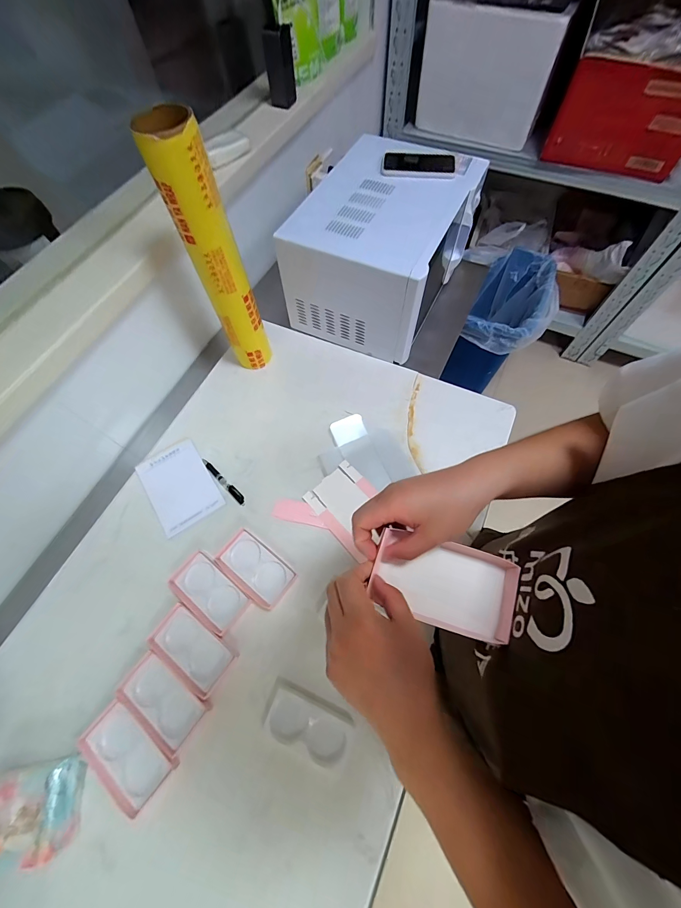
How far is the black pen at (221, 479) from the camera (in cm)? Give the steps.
Edge pixels: (202, 459), (244, 503)
Physical size across the view ≈ 12.9 cm
Size in pixels = sqrt((244 - 202)^2 + (503 - 459)^2) = 61 px
Focal length ≈ 340 px
Depth = focal length * physical size / size in pixels = 340 * 12.9 / 61 = 71.9 cm
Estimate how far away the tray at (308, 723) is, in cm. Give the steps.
Edge pixels: (266, 704), (348, 745)
Physical size across the view ≈ 14.5 cm
Size in pixels = sqrt((348 - 266)^2 + (745 - 704)^2) = 92 px
Depth = focal length * physical size / size in pixels = 340 * 14.5 / 92 = 53.6 cm
